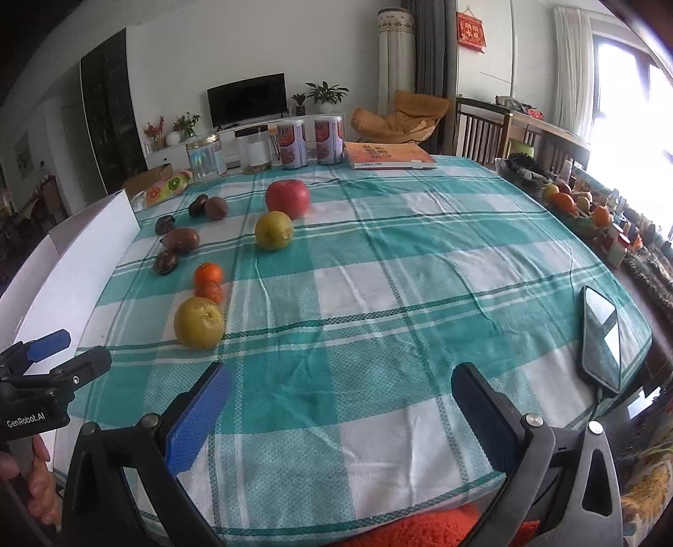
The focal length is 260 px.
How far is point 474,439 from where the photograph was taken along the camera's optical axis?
0.493 feet

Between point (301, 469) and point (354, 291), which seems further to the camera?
point (354, 291)

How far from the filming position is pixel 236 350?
217mm

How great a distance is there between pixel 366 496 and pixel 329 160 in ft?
2.067

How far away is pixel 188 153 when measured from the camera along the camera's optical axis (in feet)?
1.603

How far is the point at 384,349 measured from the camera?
215 mm

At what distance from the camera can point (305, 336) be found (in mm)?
229

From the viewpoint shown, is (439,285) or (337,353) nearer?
(337,353)

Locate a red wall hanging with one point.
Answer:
(470, 29)

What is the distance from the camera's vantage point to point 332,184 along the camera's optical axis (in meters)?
0.486

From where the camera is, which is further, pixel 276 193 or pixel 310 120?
pixel 310 120

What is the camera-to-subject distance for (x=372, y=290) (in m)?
0.269

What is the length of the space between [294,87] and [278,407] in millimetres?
3057

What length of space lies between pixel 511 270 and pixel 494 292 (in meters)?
0.062

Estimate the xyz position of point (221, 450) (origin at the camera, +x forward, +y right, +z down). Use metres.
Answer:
(0.151, -0.088, 0.120)

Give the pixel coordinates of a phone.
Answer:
[601, 336]

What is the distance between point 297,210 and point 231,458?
1.062 ft

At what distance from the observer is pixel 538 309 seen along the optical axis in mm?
235

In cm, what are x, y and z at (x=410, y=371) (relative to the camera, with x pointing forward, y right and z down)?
(20.1, 5.8, 6.7)
